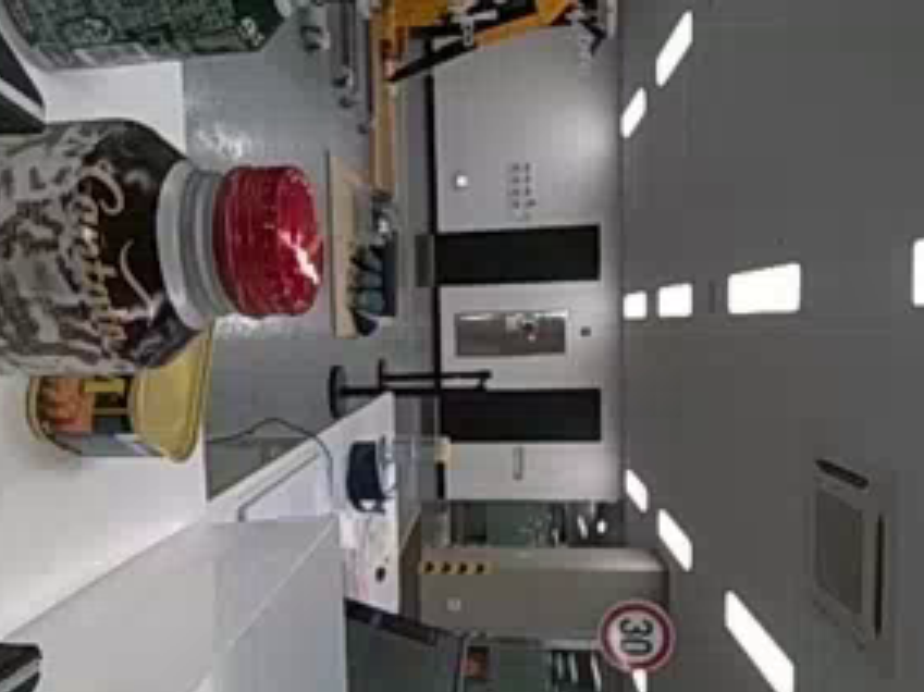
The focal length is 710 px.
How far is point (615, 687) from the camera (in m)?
10.62
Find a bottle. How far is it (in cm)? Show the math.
Position in the image: (44, 252)
Opposite edges: (55, 125), (55, 373)
Apparent size = 373 − 125 = 248 px
Real size ≈ 6.0 cm
Distance from the camera = focal length × real size / apparent size = 710 × 6.0 / 248 = 17.2 cm
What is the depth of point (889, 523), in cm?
314.8
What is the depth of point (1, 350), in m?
0.17
